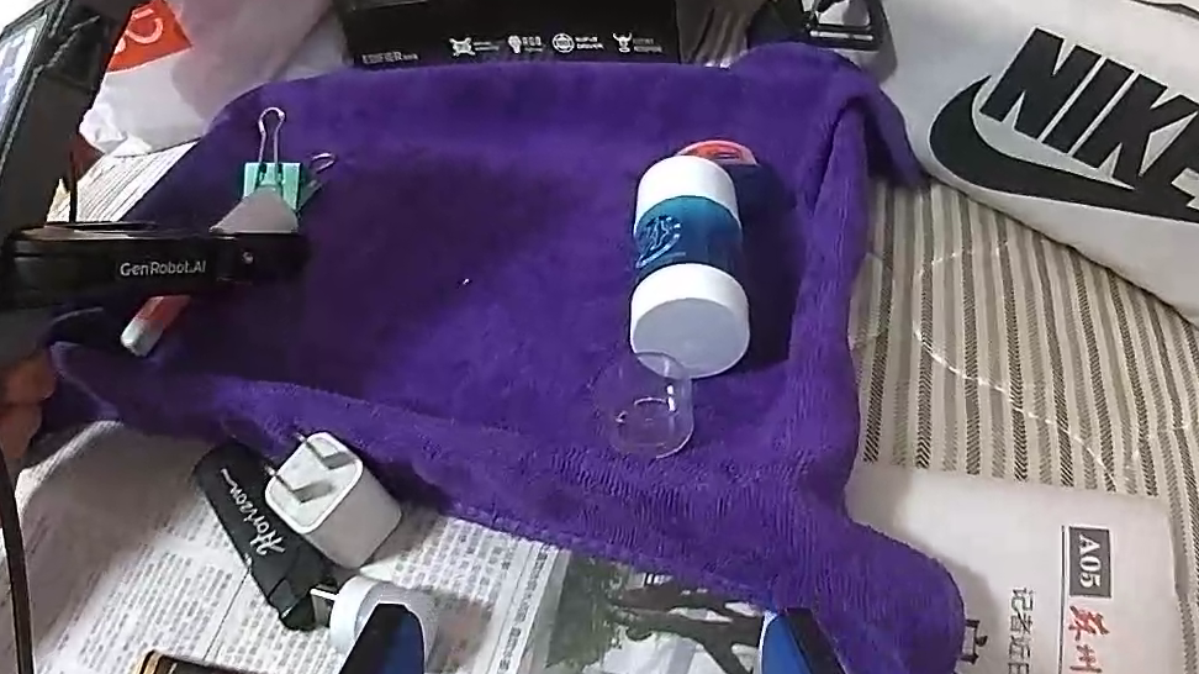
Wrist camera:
<question>Toward which side of the image, left or right, must the Nike pouch move to be horizontally centred?</question>
<answer>Left.</answer>
<question>Up or down in the image: which way must the Nike pouch move to reach the purple towel at (450, 327)?</question>
<answer>Down.</answer>
<question>Is the bottle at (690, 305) too wide for the fingers, given they open to 7cm? (yes/no)</question>
<answer>No.</answer>
<question>Which horizontal direction in the frame leads the purple towel at (450, 327) to the Nike pouch?</question>
<answer>Right.</answer>
<question>The purple towel at (450, 327) is the destination. Which way should the bottle be pushed: left or right?</question>
<answer>Left.</answer>
<question>To land on the Nike pouch, should the bottle move up or down on screen?</question>
<answer>Up.</answer>
